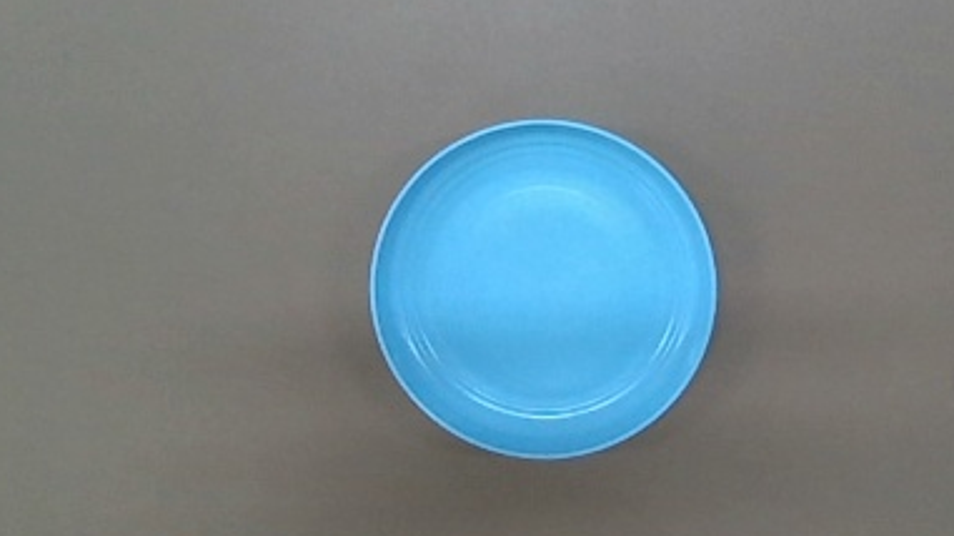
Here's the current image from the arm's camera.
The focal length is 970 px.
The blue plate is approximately 20 cm in width.
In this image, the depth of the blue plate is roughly 57 cm.
